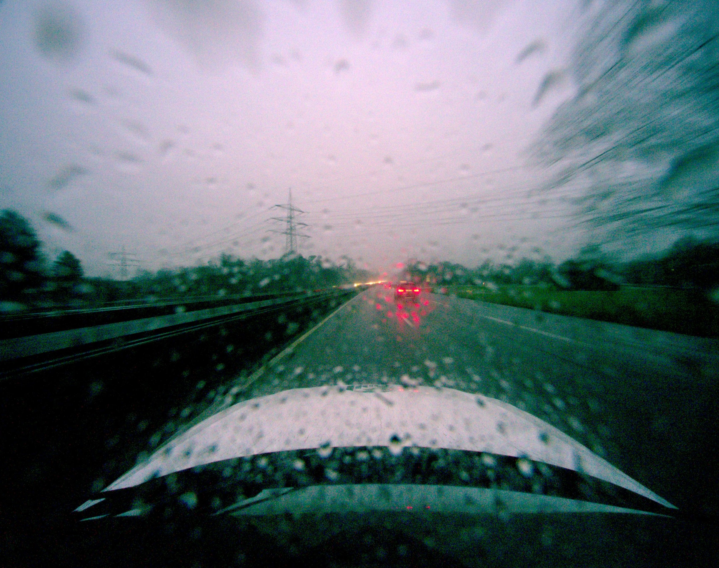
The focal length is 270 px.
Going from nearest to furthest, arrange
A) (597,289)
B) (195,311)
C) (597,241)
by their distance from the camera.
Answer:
(195,311)
(597,241)
(597,289)

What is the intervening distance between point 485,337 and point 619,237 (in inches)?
513

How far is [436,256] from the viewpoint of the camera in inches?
2029

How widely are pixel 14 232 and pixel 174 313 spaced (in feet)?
277

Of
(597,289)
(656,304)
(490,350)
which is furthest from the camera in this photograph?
(597,289)

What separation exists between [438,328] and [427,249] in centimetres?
4424

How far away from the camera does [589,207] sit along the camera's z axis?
14.5 metres

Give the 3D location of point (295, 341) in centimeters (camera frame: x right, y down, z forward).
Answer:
(-185, 156, 716)

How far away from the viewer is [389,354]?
5.83m

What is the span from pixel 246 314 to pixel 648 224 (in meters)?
19.0

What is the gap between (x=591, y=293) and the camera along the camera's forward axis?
40.5 meters

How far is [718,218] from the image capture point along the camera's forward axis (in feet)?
35.2

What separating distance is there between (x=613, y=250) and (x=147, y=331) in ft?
71.5

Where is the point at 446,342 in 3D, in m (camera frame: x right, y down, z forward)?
(2.08, 1.50, 6.81)

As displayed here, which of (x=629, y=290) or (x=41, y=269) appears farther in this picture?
(x=41, y=269)

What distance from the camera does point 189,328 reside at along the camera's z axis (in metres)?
5.59

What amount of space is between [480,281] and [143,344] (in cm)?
2837

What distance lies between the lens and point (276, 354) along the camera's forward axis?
586 cm

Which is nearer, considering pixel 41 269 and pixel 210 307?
pixel 210 307

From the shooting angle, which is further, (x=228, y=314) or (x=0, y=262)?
(x=0, y=262)

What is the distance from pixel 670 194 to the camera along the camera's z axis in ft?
46.1

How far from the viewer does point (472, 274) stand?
1109 inches

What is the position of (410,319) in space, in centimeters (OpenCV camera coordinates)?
(197, 156, 1155)
